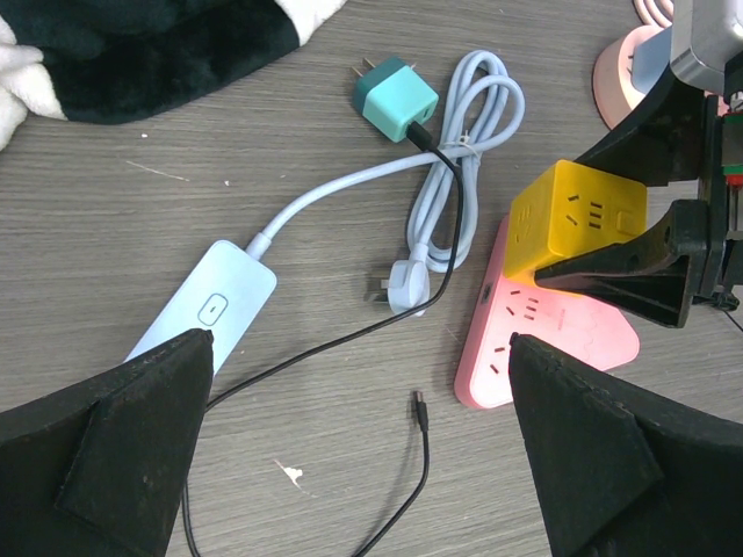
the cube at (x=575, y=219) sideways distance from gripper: Right 117 mm
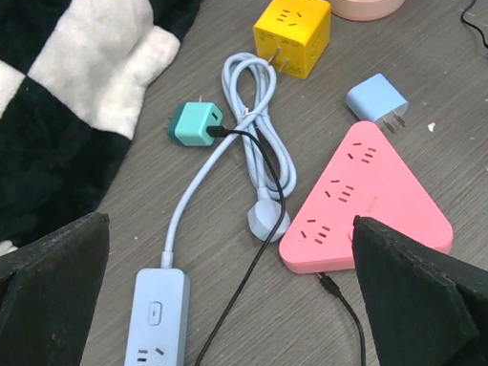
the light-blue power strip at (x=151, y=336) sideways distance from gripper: Left 67 mm
